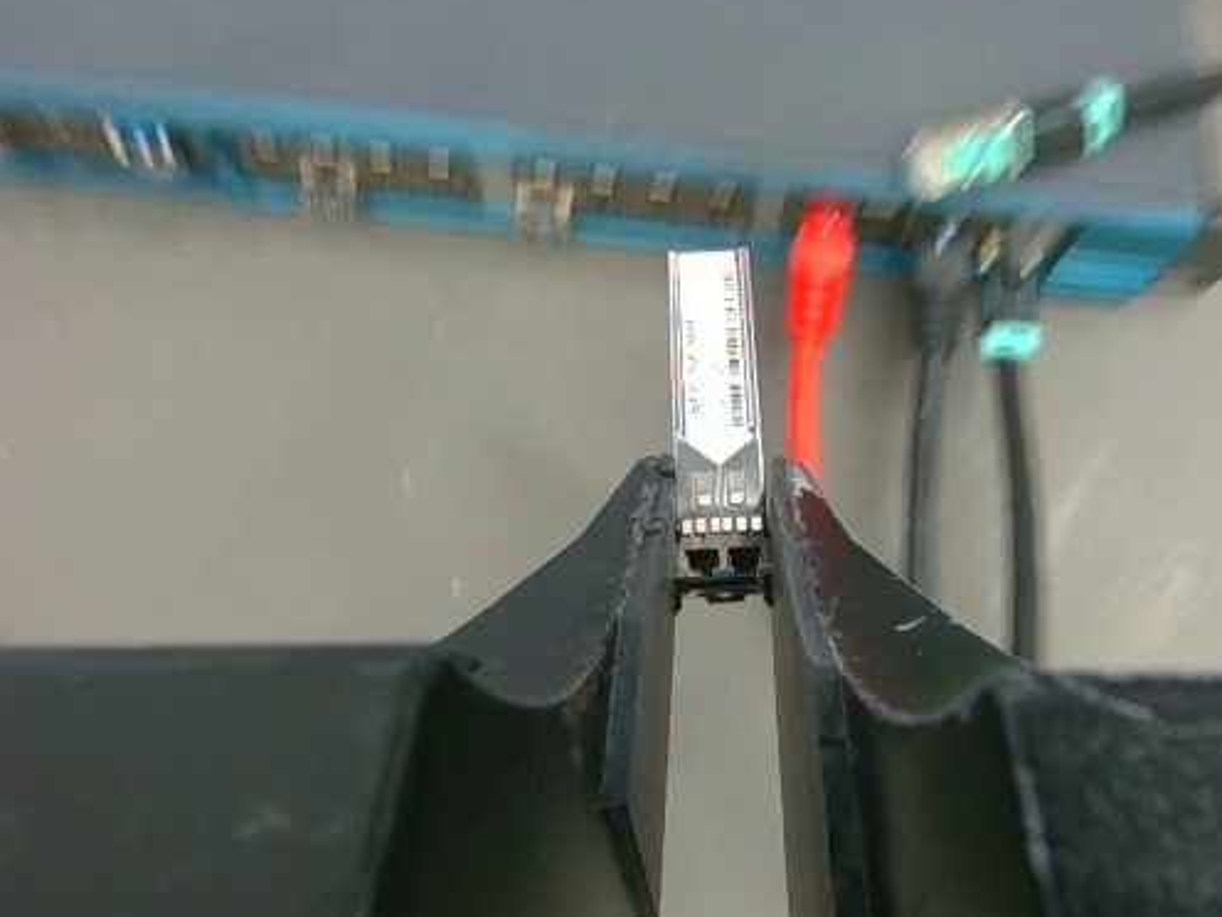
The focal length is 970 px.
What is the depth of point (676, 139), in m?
0.22
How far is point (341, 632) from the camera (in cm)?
21.3
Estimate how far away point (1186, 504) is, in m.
0.23
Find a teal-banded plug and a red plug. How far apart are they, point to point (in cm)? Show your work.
Teal-banded plug: pixel (986, 149), depth: about 20.9 cm
Red plug: pixel (829, 242), depth: about 21.8 cm
Gap across the image: about 3.9 cm
Depth gap = 21.8 - 20.9 = 0.9 cm
Distance = sqrt(gap across the image^2 + depth gap^2) = sqrt(3.9^2 + 0.9^2) = 4.0 cm
